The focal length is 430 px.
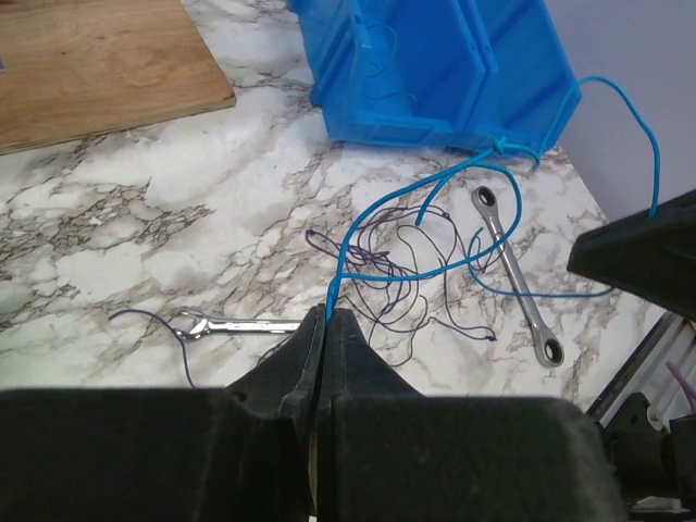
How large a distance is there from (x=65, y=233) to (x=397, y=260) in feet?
0.962

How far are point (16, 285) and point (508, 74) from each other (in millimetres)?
623

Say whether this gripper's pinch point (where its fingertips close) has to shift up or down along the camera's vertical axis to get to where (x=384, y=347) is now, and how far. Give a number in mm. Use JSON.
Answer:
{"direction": "down", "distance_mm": 58}

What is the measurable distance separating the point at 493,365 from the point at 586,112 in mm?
437

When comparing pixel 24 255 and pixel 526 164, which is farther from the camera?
pixel 526 164

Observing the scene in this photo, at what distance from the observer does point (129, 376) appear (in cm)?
30.3

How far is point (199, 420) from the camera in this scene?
0.108 ft

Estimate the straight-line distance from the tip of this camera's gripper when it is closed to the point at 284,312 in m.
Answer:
0.229

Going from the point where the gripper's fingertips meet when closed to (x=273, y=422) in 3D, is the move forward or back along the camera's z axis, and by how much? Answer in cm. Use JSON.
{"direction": "back", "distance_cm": 10.5}

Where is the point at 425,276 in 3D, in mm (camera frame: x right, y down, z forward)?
(80, 11, 453)

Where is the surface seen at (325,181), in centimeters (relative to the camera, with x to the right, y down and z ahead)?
(-2.6, -8.8, 44.1)

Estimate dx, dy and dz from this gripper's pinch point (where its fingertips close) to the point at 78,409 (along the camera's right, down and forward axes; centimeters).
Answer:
(-1.5, -0.8, -11.7)

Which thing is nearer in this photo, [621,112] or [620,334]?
[620,334]

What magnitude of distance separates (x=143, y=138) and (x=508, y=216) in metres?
0.429

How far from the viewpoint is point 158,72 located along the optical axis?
0.383 metres

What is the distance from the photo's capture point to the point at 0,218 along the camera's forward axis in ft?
0.988

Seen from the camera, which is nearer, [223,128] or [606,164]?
[223,128]

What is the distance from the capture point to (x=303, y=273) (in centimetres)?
39.3

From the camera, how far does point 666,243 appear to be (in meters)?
0.168

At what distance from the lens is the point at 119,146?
357 millimetres

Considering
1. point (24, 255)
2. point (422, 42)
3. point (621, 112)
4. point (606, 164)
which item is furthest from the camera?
point (606, 164)

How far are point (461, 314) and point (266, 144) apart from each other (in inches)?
10.61

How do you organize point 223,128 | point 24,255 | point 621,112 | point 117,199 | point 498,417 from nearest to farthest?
1. point 498,417
2. point 24,255
3. point 117,199
4. point 223,128
5. point 621,112

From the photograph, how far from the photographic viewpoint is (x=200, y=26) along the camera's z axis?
0.439 m

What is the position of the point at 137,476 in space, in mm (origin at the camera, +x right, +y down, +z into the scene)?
(-15, 15, 29)

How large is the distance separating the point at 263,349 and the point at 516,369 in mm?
282

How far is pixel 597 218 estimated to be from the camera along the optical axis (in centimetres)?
64.4
